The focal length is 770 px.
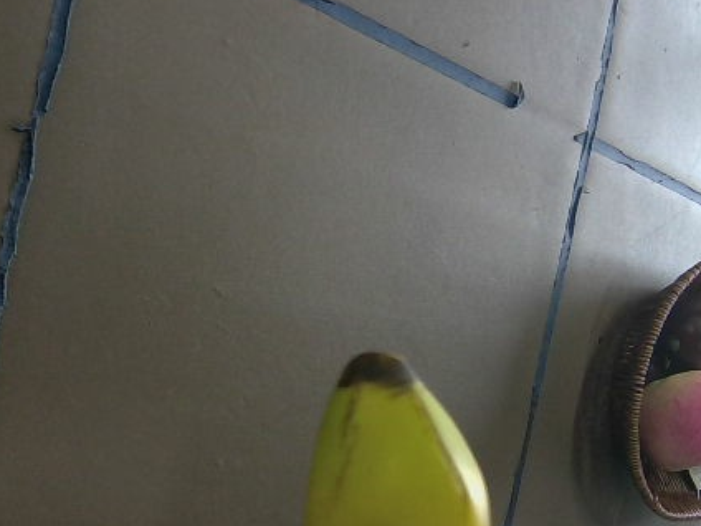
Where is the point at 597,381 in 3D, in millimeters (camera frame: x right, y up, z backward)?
(200, -96, -627)

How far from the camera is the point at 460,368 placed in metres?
0.520

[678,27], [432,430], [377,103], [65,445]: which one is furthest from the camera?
[678,27]

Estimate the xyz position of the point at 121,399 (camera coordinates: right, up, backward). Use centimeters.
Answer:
(-11.0, -6.5, -36.6)

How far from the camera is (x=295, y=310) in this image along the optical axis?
427mm

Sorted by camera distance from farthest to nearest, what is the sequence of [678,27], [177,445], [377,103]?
[678,27], [377,103], [177,445]

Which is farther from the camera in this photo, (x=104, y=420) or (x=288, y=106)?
(x=288, y=106)

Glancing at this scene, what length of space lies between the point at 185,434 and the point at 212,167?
13.6cm

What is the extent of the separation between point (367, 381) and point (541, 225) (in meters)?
0.436

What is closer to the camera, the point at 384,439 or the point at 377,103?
the point at 384,439

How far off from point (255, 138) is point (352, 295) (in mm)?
112

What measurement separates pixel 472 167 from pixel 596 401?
24.4cm

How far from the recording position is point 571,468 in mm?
616

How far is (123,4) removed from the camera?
13.67 inches

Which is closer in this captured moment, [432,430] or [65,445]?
[432,430]

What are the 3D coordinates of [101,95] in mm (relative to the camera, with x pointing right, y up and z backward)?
(-112, 76, -345)

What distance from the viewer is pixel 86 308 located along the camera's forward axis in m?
0.351

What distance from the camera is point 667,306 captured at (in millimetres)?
603

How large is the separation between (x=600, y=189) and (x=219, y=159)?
1.112 ft

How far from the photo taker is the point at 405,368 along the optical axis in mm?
151

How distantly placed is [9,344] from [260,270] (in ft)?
0.430

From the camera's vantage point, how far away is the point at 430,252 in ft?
1.608

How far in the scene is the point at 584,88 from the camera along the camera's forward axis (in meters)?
0.575
